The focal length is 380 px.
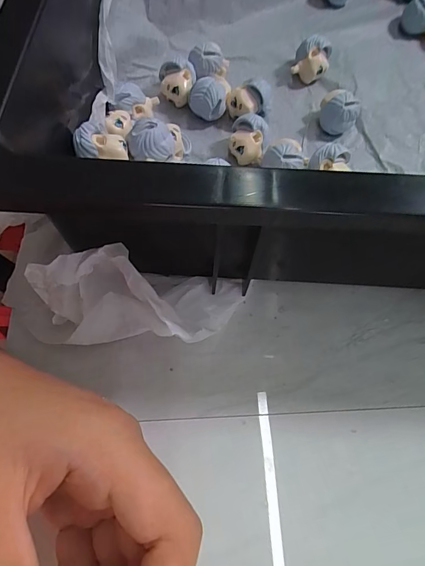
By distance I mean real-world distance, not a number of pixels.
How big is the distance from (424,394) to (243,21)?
278 millimetres

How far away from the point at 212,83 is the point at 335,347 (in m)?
0.173

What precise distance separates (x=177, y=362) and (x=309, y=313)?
0.246 ft

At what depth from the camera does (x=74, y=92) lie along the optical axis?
0.708ft

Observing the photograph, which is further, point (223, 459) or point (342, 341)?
point (342, 341)

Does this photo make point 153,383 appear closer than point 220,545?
No

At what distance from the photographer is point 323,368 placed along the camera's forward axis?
0.624 ft

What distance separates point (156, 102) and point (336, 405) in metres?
0.205

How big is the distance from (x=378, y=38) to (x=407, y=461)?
28.9cm

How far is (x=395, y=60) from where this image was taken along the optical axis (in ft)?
0.893

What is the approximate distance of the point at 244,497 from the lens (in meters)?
0.166

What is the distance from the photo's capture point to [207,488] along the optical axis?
168 mm

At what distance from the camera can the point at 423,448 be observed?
0.176 meters

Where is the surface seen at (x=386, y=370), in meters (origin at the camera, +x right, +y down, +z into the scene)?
(0.089, 0.044, 0.191)

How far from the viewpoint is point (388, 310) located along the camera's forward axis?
204mm

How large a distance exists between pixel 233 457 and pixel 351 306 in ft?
0.326

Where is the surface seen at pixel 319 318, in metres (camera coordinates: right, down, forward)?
(0.057, 0.019, 0.201)

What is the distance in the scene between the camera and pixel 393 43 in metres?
0.280

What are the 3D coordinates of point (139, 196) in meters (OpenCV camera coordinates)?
(-0.029, -0.034, 0.147)

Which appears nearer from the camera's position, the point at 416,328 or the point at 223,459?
the point at 223,459

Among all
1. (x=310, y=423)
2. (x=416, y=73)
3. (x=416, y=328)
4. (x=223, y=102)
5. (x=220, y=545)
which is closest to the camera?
(x=220, y=545)

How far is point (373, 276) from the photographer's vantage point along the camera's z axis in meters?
0.191

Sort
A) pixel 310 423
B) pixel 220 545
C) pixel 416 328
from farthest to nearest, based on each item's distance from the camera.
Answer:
pixel 416 328 > pixel 310 423 > pixel 220 545
